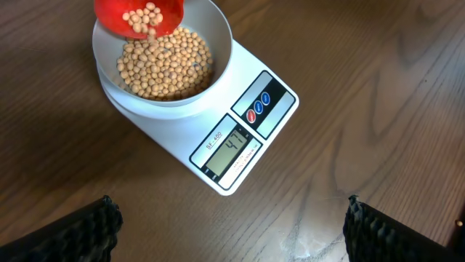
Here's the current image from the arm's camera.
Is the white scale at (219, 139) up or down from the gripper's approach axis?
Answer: Down.
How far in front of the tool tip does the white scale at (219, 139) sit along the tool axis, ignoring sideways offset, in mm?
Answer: 160 mm.
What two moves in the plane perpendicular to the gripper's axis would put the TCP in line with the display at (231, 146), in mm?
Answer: Left: 3 mm, down: 59 mm.
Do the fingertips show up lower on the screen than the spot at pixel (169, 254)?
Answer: No.
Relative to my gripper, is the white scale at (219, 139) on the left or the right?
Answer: Left.
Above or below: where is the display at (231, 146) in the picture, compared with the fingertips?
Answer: Above.
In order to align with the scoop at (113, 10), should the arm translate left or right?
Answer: Left.
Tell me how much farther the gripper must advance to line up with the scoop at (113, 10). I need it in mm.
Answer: 144 mm.
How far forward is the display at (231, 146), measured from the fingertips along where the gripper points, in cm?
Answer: 15.8 cm.
